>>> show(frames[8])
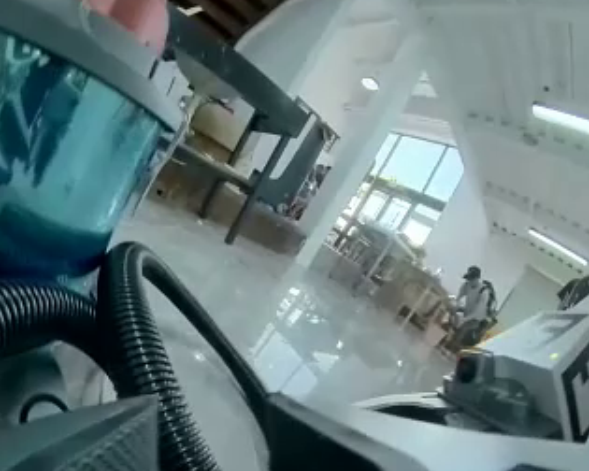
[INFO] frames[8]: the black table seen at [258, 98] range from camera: 1.33 m
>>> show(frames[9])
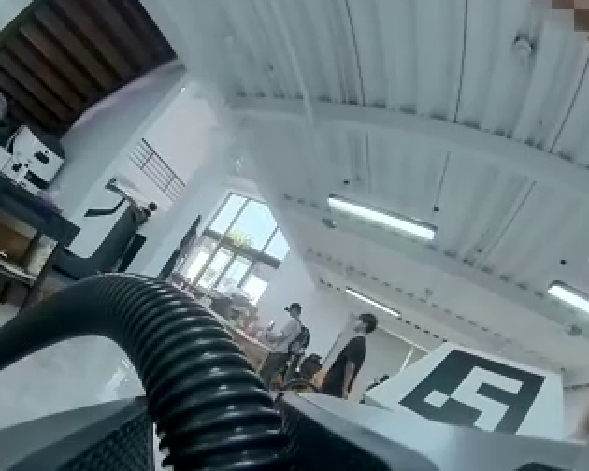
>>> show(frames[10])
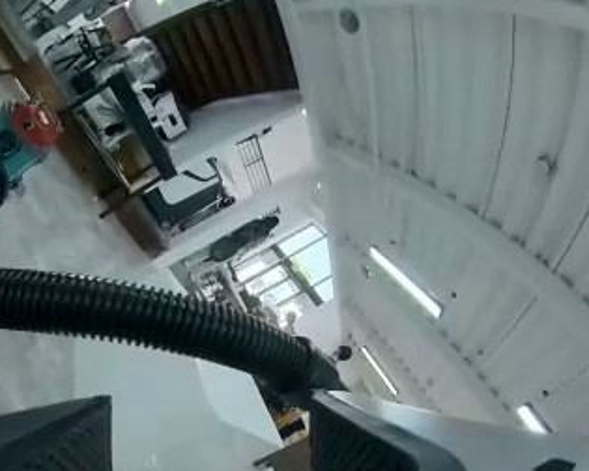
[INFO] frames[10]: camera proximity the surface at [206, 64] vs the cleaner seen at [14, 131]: The cleaner seen at [14, 131]
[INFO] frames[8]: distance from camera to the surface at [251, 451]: 0.34 m
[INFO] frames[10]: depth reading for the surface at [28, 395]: 0.58 m
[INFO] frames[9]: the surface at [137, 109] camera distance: 2.41 m
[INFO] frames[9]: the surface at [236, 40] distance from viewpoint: 2.24 m
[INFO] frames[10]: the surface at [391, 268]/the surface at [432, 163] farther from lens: The surface at [391, 268]
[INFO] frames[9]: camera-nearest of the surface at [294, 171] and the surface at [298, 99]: The surface at [298, 99]
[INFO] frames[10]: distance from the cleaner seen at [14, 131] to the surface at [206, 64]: 3.63 m
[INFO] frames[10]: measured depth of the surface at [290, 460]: 2.67 m
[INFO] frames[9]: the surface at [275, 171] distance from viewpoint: 3.96 m
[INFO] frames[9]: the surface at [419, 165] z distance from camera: 2.63 m
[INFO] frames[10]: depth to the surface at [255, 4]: 2.91 m
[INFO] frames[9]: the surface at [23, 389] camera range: 0.85 m
